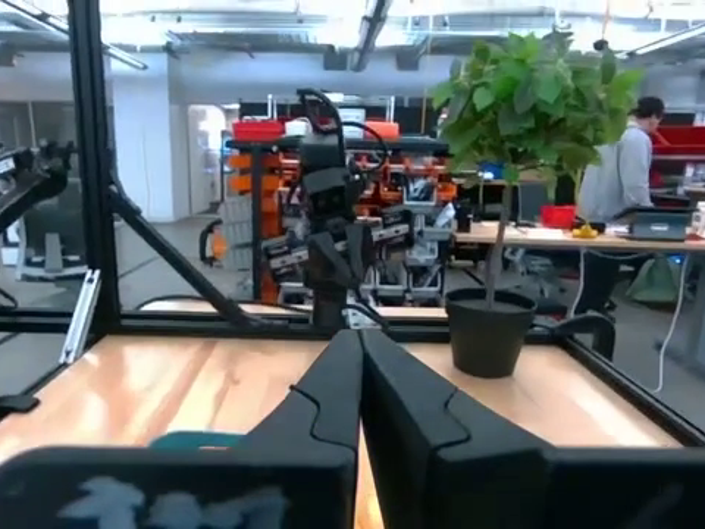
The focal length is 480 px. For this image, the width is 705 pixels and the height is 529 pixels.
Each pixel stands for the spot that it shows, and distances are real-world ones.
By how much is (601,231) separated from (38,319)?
246.4cm

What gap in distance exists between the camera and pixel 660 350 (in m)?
2.901

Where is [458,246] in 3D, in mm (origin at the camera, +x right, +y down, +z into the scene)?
(574, -100, 2669)

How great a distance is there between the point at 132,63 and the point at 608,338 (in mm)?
4937

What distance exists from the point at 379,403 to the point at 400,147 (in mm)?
2134

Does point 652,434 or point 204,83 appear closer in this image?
point 652,434

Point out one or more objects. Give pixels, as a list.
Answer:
- person [613,147]

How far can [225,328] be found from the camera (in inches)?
28.81

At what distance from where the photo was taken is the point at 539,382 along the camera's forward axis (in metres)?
0.635

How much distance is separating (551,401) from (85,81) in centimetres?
74.4

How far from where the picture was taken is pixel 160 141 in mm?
4624

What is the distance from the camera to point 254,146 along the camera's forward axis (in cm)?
240.6

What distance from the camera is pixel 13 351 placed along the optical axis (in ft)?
8.142

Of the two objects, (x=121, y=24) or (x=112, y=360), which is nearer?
(x=112, y=360)

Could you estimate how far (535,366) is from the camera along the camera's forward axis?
0.682 m

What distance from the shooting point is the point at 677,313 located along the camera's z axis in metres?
3.103

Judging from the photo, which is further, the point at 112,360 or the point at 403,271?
the point at 403,271

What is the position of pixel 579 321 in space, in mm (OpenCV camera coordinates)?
(347, 87, 764)
